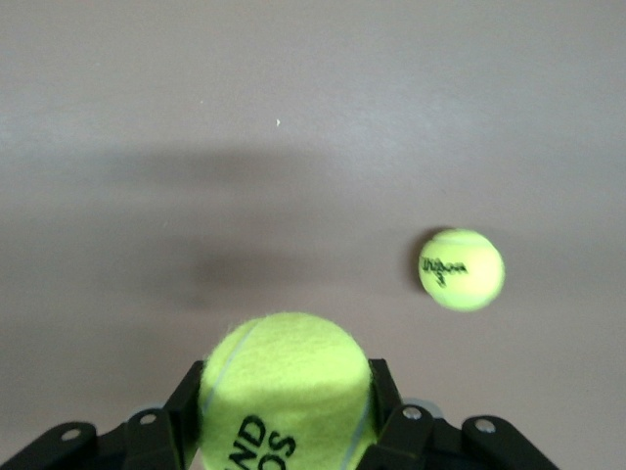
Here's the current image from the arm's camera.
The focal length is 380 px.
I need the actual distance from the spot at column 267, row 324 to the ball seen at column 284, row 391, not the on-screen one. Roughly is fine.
1 inch
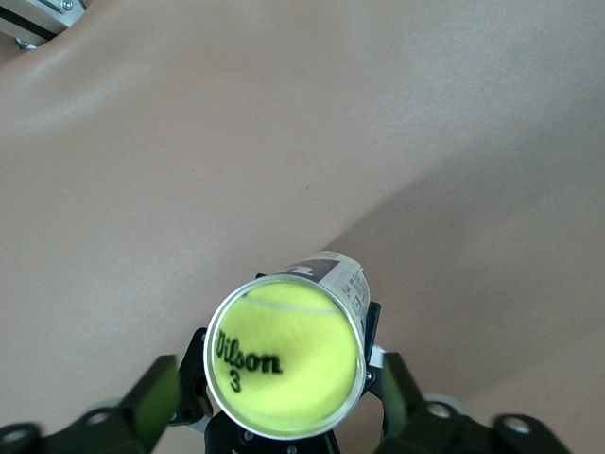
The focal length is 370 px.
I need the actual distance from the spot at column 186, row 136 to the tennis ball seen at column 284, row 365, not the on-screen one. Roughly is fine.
11 inches
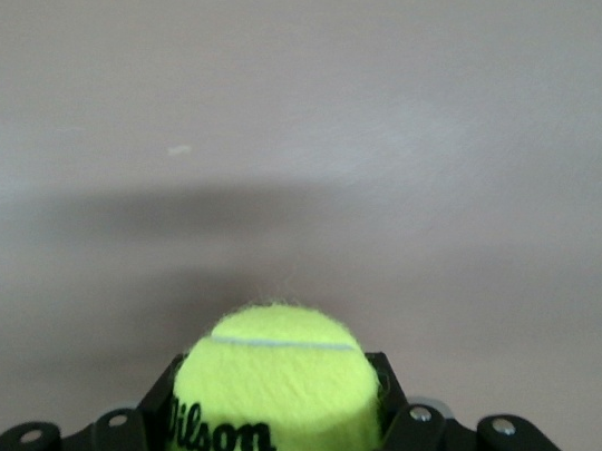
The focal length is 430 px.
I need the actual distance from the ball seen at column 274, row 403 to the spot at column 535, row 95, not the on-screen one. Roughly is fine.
10 inches
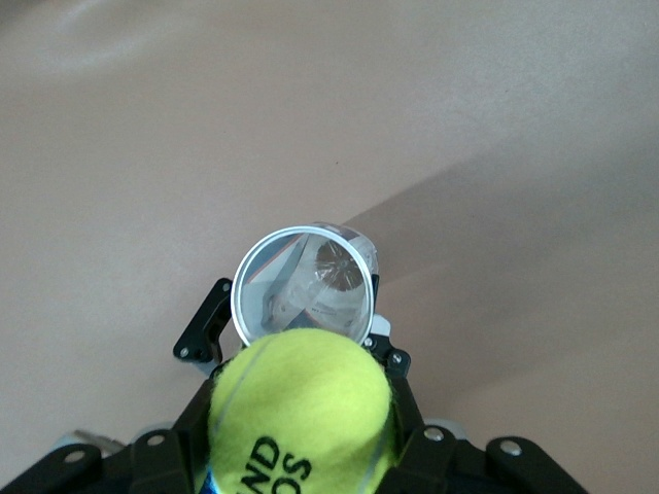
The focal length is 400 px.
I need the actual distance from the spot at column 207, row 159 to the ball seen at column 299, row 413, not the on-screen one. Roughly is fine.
14 inches
